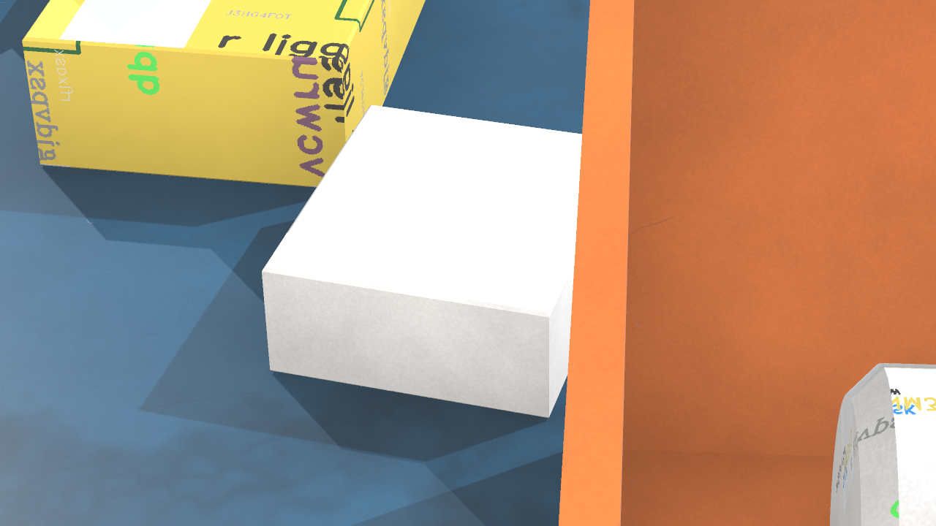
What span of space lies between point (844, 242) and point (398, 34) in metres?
0.222

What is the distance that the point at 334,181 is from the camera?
22.44 inches

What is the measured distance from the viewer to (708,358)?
508mm

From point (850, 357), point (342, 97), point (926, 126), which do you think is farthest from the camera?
point (342, 97)

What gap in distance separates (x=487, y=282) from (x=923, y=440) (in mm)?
149

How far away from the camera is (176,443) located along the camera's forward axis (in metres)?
0.534

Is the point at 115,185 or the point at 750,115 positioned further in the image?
the point at 115,185

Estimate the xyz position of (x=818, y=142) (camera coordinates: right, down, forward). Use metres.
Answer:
(0.073, -0.025, 0.474)

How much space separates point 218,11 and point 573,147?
0.112 meters

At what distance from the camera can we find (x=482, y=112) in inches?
25.87

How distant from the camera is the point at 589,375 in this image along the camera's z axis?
0.898ft

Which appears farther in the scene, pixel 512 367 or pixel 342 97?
pixel 342 97

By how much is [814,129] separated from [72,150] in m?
0.242

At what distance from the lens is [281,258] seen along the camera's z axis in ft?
1.779

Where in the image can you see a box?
(433,263)

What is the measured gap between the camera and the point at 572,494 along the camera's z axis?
0.256 m

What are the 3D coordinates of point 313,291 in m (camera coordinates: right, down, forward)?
(-0.037, 0.007, 0.538)

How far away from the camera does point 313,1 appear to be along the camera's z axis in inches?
24.71
